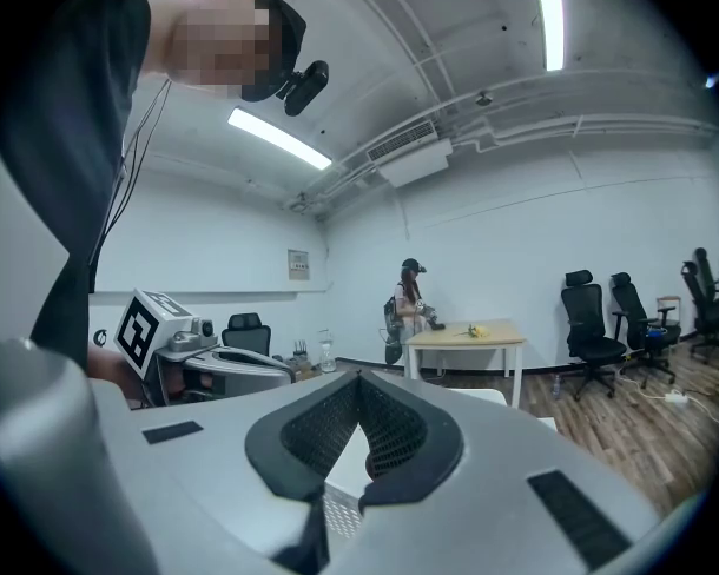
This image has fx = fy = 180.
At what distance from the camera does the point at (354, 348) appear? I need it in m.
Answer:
About 3.3 meters.
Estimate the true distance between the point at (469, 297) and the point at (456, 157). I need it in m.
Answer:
About 2.0 meters.
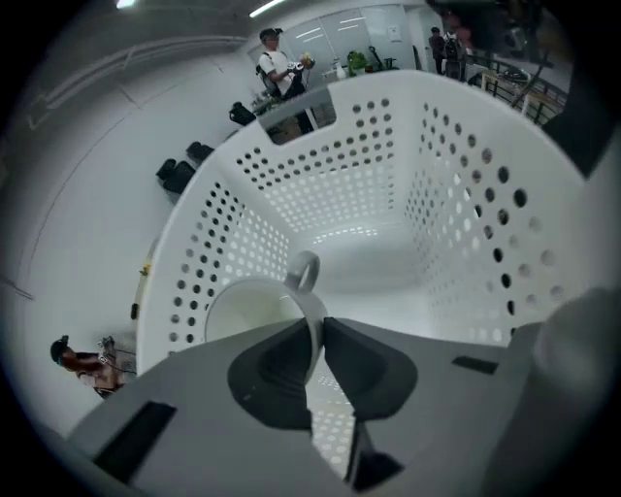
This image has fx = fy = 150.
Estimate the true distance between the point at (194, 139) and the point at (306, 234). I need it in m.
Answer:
About 3.0 meters.
